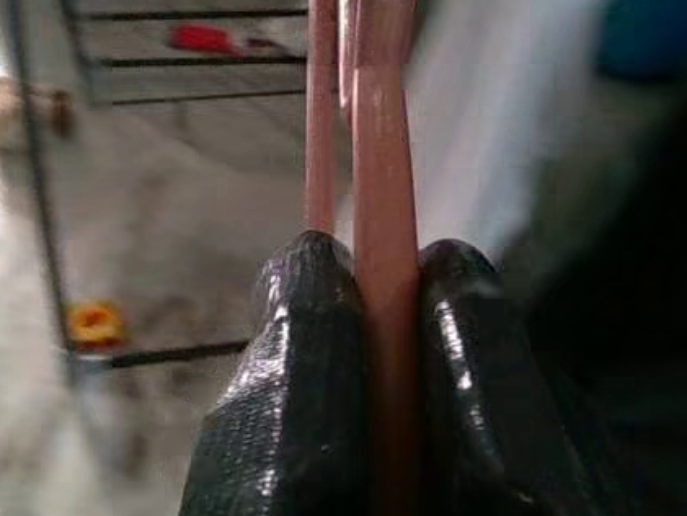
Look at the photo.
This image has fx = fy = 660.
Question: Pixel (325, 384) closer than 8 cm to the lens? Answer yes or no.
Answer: yes

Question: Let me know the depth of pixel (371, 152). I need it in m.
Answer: ~0.094 m

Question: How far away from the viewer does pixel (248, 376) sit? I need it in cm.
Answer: ~6.5 cm

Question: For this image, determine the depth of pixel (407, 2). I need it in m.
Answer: ~0.105 m

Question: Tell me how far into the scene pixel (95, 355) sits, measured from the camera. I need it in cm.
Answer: ~85.9 cm

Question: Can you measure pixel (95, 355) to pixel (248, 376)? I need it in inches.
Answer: ~33.9 in

